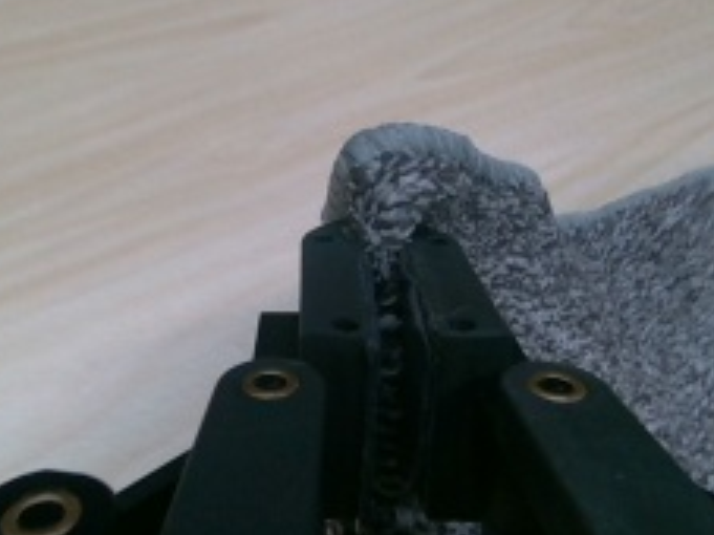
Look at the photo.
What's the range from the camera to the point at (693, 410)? Approx. 0.187 m
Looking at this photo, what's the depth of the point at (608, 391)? Approx. 0.076 m
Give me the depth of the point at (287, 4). Approx. 0.270 m
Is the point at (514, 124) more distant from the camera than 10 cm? Yes
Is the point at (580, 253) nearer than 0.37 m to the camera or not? Yes
